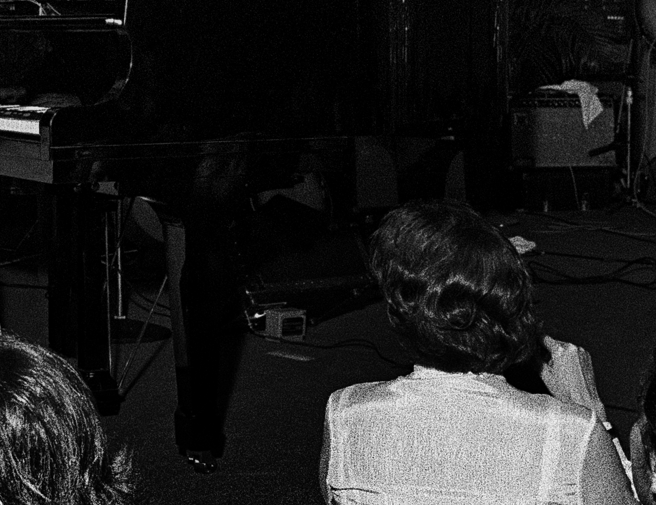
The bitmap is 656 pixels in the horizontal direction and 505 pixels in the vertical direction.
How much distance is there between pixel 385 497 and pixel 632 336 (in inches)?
122

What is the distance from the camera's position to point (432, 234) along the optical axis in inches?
92.6

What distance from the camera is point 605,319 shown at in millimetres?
5460

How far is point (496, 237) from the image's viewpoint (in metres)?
2.38

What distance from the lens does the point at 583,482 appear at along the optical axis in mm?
2138

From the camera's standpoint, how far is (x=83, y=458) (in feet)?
4.78

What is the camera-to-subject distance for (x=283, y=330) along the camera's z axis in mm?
4554

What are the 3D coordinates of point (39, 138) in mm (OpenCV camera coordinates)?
(-621, -246, 3362)

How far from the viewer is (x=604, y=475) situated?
2134 millimetres

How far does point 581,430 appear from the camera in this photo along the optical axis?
84.1 inches

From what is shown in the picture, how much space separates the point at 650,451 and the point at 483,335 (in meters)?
0.67

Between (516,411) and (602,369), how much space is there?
2.63 m

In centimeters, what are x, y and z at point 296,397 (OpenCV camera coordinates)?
(-8, 39, 426)

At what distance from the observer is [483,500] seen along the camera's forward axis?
2.15m

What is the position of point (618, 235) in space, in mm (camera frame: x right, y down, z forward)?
(1385, -84, 7588)
